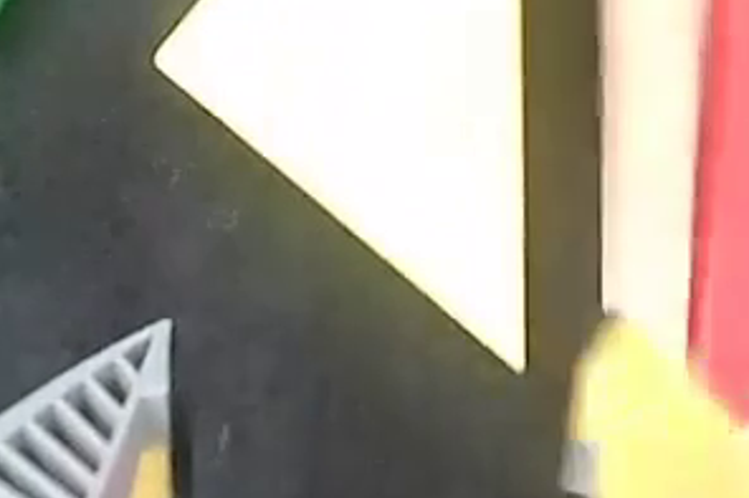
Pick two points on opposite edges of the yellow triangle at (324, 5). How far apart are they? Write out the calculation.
Physical size ≈ 4.4 cm
Edge pixels: (190, 8), (519, 3)
Apparent size = sqrt((519 - 190)^2 + (8 - 3)^2) = 329 px
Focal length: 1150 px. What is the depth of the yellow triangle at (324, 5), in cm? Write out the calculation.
Distance from the camera = focal length * physical size / apparent size = 1150 * 4.4 / 329 = 15.4 cm
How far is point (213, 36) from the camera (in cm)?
15.6
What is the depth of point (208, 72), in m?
0.157
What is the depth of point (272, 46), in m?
0.156
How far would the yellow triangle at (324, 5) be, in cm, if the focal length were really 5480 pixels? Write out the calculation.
Distance from the camera = focal length * physical size / apparent size = 5480 * 4.4 / 329 = 73.3 cm
